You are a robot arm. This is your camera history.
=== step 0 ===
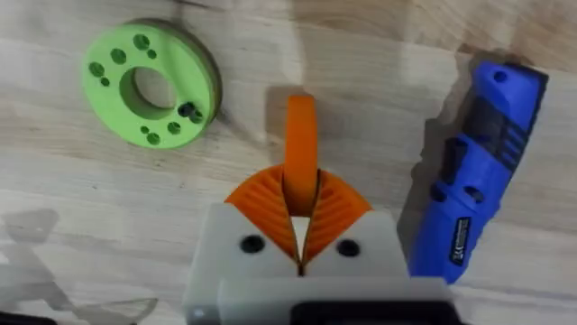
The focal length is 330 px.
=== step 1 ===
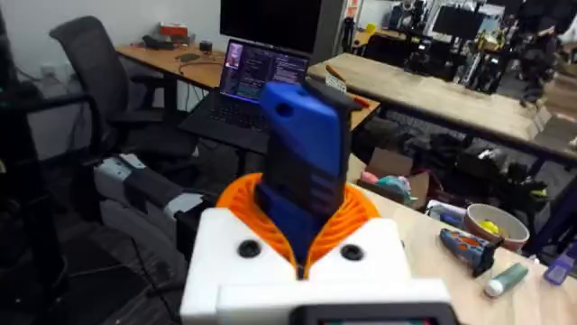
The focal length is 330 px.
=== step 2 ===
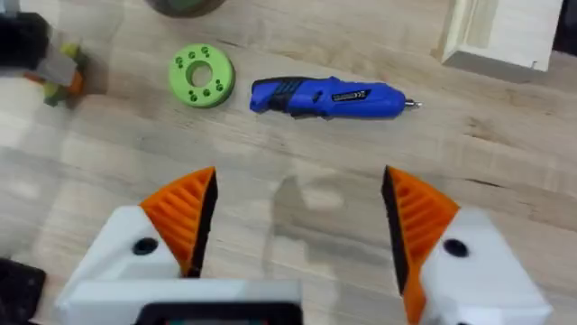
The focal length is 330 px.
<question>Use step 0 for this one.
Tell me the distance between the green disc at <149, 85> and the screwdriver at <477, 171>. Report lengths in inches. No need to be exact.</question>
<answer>9 inches</answer>
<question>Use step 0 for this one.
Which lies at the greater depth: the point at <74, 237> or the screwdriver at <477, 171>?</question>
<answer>the point at <74, 237></answer>
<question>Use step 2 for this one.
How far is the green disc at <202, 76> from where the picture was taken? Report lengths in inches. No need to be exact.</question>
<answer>19 inches</answer>
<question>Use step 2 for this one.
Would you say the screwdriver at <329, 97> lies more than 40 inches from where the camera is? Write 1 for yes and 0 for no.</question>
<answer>0</answer>
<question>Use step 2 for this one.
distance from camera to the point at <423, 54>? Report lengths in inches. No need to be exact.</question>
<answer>18 inches</answer>
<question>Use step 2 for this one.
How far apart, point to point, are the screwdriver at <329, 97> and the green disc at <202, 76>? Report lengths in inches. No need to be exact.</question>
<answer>7 inches</answer>
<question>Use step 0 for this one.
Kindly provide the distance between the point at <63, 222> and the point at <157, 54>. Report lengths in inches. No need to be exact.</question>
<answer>8 inches</answer>
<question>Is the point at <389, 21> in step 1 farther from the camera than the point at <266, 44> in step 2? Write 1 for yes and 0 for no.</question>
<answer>1</answer>
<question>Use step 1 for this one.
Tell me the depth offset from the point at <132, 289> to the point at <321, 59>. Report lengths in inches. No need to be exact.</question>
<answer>58 inches</answer>
